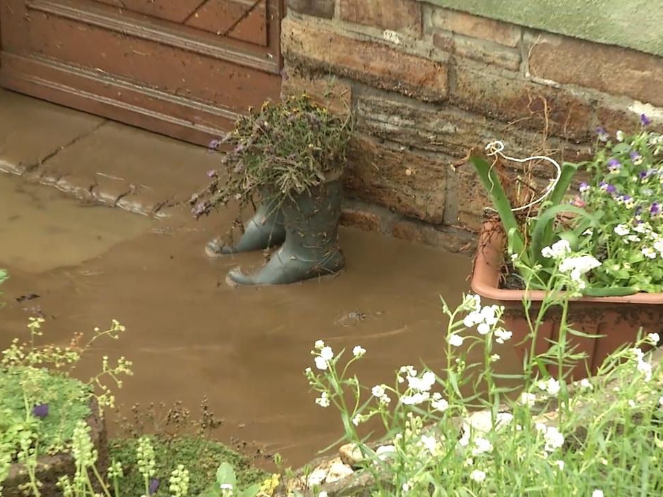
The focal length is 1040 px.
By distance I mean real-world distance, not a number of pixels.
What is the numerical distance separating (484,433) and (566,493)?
0.74ft

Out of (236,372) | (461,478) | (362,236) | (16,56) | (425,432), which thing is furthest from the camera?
(16,56)

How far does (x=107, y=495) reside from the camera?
2171 mm

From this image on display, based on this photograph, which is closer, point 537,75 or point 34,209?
point 537,75

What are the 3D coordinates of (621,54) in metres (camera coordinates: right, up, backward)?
(0.82, 0.55, -2.98)

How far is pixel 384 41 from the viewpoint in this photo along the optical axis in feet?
10.9

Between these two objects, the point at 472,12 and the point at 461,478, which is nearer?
the point at 461,478

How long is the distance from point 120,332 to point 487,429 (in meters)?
1.46

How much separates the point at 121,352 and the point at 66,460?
101 cm

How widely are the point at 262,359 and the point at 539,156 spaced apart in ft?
3.31

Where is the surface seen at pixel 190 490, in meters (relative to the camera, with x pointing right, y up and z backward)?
(-0.32, -0.55, -2.35)

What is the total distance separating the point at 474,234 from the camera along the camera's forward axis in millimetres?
3505

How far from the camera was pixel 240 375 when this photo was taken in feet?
9.89

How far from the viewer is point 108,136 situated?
4322 mm

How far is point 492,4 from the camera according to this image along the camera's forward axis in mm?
3071

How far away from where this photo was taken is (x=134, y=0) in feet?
13.6

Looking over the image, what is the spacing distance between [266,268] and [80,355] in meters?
0.70

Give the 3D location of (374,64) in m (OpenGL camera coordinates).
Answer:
(0.14, 0.60, -3.39)

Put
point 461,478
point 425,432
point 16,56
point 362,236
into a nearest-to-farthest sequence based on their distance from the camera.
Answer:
point 461,478 → point 425,432 → point 362,236 → point 16,56

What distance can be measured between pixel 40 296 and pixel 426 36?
58.5 inches

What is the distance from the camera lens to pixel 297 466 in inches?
105

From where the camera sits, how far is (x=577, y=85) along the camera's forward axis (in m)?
3.10

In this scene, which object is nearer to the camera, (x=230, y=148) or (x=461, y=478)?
(x=461, y=478)
